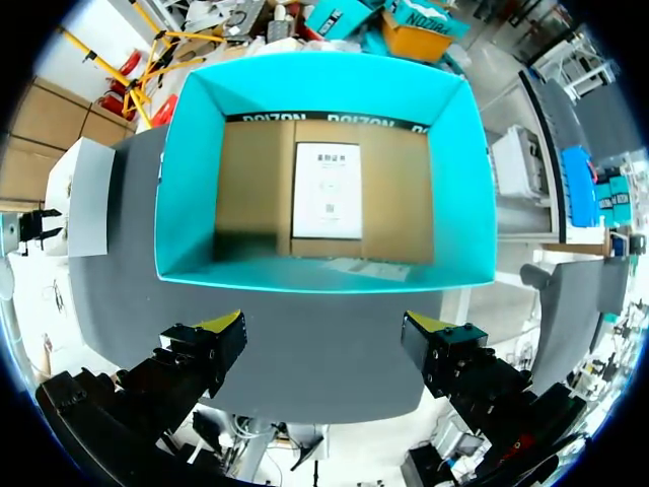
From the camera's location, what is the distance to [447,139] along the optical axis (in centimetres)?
28.0

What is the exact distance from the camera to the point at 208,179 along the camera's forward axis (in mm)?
306

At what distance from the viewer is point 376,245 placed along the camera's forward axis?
1.140 feet

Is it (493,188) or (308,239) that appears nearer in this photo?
(493,188)

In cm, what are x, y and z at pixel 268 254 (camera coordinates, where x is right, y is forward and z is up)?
(-9.6, 34.6, -2.2)

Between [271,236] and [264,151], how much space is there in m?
0.150

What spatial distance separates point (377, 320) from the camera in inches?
13.93

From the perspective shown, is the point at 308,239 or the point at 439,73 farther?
the point at 308,239

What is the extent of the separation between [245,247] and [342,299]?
18.5cm

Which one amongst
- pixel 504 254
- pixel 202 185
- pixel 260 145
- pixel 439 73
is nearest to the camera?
pixel 439 73

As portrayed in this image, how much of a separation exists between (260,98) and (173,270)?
284 millimetres

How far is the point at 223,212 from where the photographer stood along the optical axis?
342mm

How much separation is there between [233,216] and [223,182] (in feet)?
0.220

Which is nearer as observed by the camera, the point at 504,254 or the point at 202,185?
the point at 202,185

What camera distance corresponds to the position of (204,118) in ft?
0.843

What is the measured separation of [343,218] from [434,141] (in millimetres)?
222

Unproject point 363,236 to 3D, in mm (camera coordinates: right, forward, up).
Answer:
(61, 347, 7)

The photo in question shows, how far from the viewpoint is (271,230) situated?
0.345m

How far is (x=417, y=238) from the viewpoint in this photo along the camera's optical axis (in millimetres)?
347

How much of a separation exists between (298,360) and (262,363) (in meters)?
0.073

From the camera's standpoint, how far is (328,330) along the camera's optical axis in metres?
0.352

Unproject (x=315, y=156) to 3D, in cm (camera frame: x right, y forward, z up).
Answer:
(-1.7, 34.3, 14.2)

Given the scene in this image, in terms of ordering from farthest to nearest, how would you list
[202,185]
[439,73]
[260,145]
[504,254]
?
[504,254] > [260,145] > [202,185] > [439,73]
